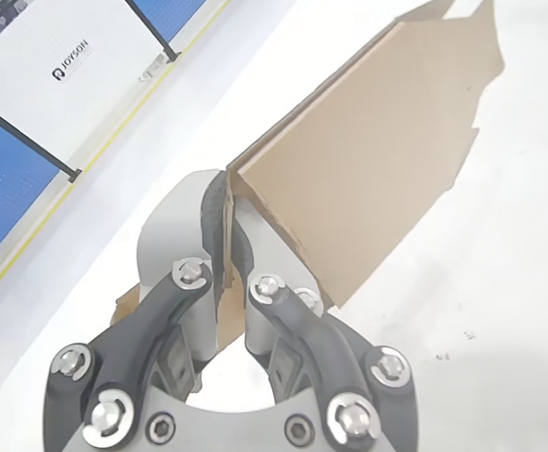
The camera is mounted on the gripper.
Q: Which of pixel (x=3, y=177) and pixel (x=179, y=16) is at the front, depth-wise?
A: pixel (x=3, y=177)
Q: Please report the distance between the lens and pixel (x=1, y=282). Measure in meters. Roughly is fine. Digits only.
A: 2.1
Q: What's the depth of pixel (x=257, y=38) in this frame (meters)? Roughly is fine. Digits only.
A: 2.1
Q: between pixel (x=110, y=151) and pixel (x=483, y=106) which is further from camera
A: pixel (x=110, y=151)
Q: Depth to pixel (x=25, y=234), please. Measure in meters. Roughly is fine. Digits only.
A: 2.3
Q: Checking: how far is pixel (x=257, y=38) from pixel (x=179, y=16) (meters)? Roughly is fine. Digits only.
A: 1.2
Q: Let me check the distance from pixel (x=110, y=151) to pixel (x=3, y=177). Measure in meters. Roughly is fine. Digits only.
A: 0.8
